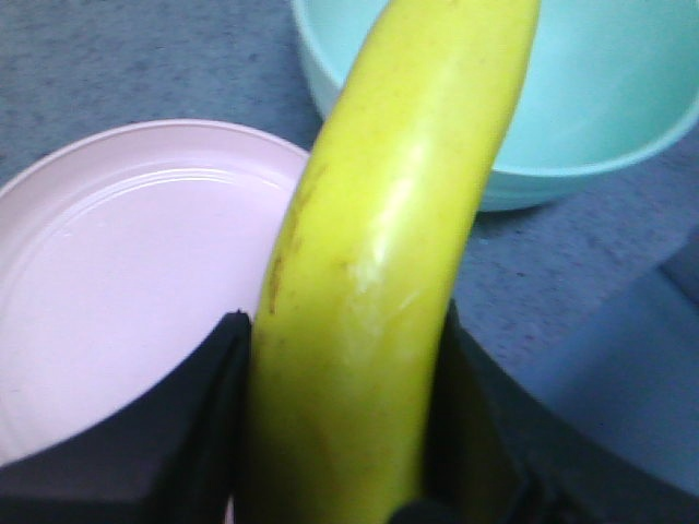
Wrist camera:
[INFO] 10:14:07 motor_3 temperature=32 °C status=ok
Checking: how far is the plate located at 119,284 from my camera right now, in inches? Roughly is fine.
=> It's about 10 inches away.
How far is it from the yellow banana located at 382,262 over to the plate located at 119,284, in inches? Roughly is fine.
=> About 8 inches.
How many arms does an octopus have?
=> Eight arms
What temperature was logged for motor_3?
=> The logged temperature for motor_3 was 32 °C.
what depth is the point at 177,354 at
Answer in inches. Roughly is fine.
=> That's 10 inches.
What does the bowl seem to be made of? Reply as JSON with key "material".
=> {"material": "plastic"}
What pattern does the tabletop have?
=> The tabletop has a fine speckled pattern.
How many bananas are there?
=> There is one banana.
